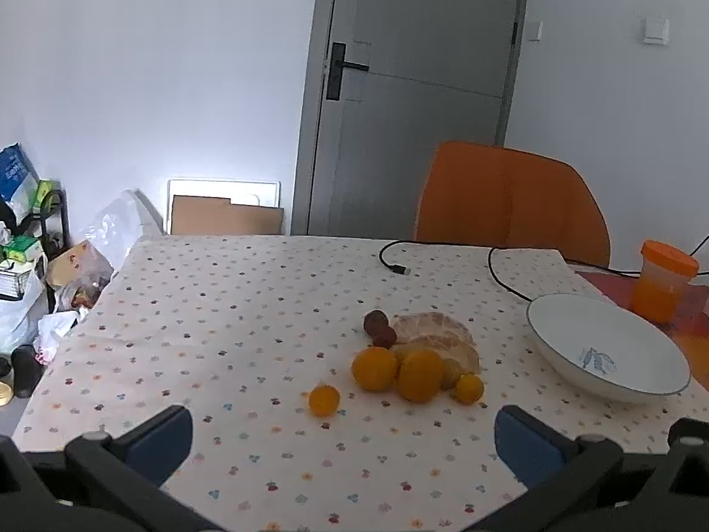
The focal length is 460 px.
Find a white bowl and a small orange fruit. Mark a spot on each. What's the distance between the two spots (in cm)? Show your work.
White bowl: pixel (608, 351), depth ≈ 47.7 cm
Small orange fruit: pixel (376, 366), depth ≈ 37.3 cm
Gap in the image plane ≈ 28.7 cm
Depth gap = 47.7 - 37.3 = 10.4 cm
Straight-line distance = sqrt(gap in the image plane^2 + depth gap^2) = sqrt(28.7^2 + 10.4^2) = 30.5 cm
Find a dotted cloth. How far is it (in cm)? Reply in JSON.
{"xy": [222, 326], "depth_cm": 44.2}
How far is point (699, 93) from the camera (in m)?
0.829
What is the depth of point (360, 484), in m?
0.289
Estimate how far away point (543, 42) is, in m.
1.500
